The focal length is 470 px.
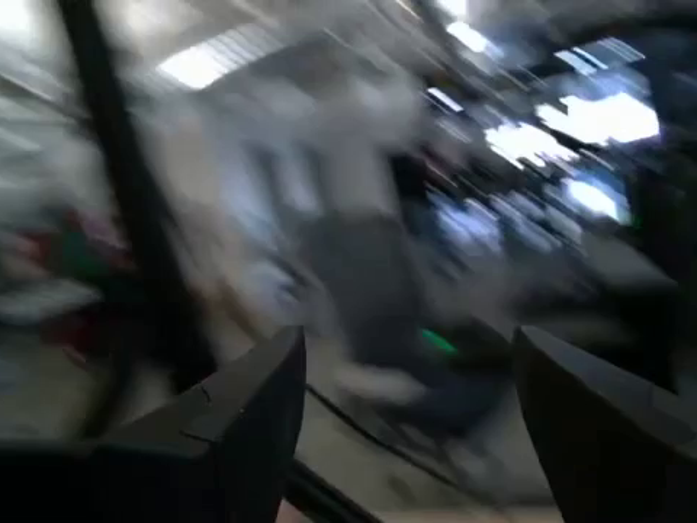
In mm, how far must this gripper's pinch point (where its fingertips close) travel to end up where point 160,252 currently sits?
258

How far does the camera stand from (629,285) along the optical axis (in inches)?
30.73

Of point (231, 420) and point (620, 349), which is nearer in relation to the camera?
point (231, 420)

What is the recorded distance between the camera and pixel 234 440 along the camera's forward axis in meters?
0.06

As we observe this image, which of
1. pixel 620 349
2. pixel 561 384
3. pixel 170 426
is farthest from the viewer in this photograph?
pixel 620 349

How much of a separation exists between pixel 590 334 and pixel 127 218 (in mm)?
754

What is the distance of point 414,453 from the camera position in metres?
1.29

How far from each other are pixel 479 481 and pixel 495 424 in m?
0.17

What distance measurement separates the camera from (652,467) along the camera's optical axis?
0.198ft

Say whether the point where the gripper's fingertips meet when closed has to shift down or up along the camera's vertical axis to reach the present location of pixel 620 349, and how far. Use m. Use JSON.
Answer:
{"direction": "down", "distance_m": 0.128}

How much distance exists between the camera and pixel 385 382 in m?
1.31

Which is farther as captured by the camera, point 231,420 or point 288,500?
point 288,500

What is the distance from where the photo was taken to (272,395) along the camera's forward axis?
8.0cm

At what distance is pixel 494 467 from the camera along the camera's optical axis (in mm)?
1241

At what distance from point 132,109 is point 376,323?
1.25 meters

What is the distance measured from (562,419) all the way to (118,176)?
0.32m

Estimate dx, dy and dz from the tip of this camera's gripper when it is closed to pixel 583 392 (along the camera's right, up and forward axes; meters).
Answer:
(0.024, -0.003, -0.033)

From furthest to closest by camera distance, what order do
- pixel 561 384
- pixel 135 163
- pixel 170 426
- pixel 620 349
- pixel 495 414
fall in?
pixel 495 414 → pixel 620 349 → pixel 135 163 → pixel 561 384 → pixel 170 426

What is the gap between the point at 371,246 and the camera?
1.59 metres

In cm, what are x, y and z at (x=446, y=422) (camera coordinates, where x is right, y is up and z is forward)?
(26.5, -43.2, 125.5)

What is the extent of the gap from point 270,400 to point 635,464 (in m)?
0.06

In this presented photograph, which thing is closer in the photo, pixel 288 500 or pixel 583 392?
pixel 583 392

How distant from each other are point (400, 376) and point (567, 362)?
1293 millimetres

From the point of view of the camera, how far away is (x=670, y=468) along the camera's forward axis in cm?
5.7

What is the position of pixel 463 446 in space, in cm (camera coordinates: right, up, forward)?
(31.2, -50.0, 125.4)

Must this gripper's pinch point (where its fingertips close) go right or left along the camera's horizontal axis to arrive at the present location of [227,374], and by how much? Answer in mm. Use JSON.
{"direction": "left", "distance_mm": 35}

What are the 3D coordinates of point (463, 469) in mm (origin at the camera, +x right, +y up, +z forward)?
(315, -567, 1265)
